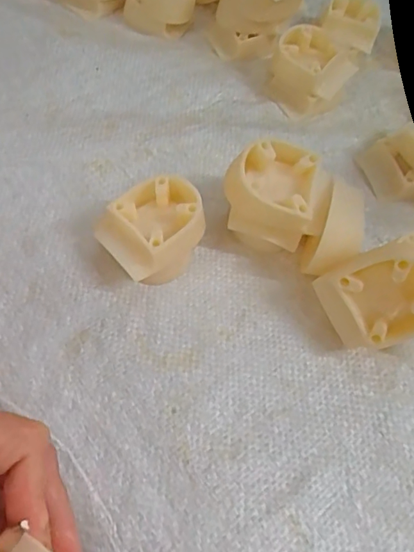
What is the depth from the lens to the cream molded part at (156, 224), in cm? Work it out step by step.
Edges: (116, 261), (197, 190)
Real span parallel to the image plane ≈ 6.6 cm
Apparent span = sqrt((197 - 116)^2 + (261 - 190)^2) = 108 px
Focal length ≈ 470 px
Distance = focal length * real span / apparent span = 470 * 6.6 / 108 = 28.7 cm
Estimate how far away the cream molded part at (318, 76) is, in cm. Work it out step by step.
Edges: (308, 23), (308, 116)
Real span parallel to the image plane ≈ 7.5 cm
Apparent span = 116 - 23 = 93 px
Distance = focal length * real span / apparent span = 470 * 7.5 / 93 = 37.9 cm
